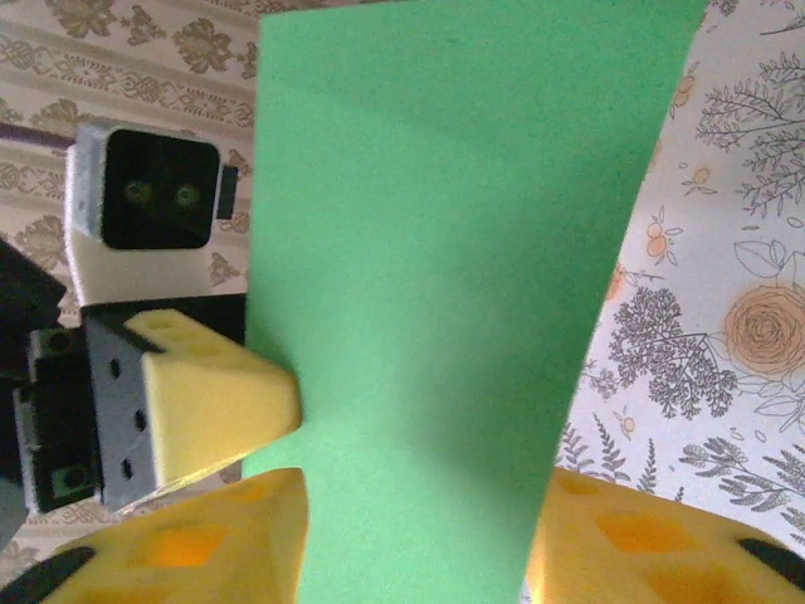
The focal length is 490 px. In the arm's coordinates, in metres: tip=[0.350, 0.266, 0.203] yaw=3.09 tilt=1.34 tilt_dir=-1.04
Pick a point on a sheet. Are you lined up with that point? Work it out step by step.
Sheet: pixel (440, 252)
Going straight down, the gripper lands at: (441, 490)
Offset right in the picture ≈ 0.025 m
Offset up in the picture ≈ 0.037 m
Picture right, in the arm's axes = (cos(yaw), sin(yaw)) = (cos(3.09), sin(3.09)) = (-0.999, 0.052)
Picture up, in the arm's axes = (-sin(yaw), cos(yaw)) = (-0.052, -0.999)
Move = offset right × picture right + offset up × picture up = 0.025 × (-0.999, 0.052) + 0.037 × (-0.052, -0.999) = (-0.027, -0.036) m
Goal = tip + move = (0.350, 0.266) + (-0.027, -0.036) = (0.323, 0.230) m
Length of the move = √((-0.027)² + (-0.036)²) = 0.045 m
Lined up (within 0.02 m)? 0.045 ≥ 0.02, so no
